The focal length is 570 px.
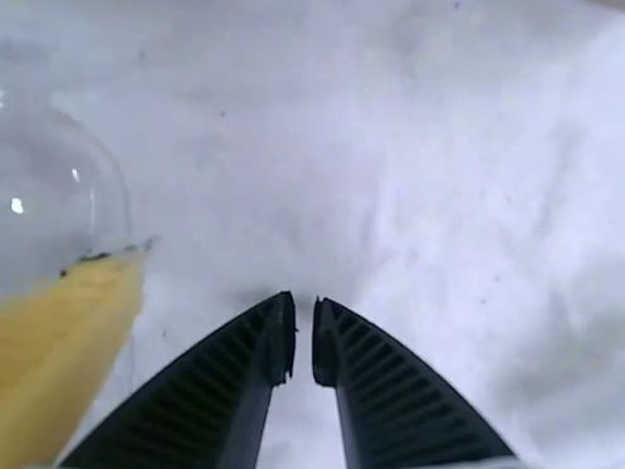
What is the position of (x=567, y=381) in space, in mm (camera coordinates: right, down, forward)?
(71, 41, 157)

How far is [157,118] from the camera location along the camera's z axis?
0.451 feet

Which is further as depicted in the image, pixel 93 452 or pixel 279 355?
pixel 279 355

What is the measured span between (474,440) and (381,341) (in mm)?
30

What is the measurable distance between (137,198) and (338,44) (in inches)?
2.42

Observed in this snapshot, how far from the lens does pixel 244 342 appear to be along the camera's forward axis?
0.11m

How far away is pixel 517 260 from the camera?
153 mm

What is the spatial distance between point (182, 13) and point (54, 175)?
0.05 m

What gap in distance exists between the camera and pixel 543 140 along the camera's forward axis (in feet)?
0.48

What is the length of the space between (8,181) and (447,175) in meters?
0.11

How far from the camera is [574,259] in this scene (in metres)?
0.15

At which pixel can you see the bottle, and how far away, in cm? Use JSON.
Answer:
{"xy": [0, 198], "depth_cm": 13.5}

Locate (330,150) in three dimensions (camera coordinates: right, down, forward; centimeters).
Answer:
(0.4, -2.1, 14.2)

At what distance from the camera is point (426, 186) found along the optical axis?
0.482 ft

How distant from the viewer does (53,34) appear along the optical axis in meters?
0.13

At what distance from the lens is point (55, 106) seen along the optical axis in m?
0.13

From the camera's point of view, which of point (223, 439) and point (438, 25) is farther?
point (438, 25)

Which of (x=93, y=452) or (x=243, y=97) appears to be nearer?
(x=93, y=452)
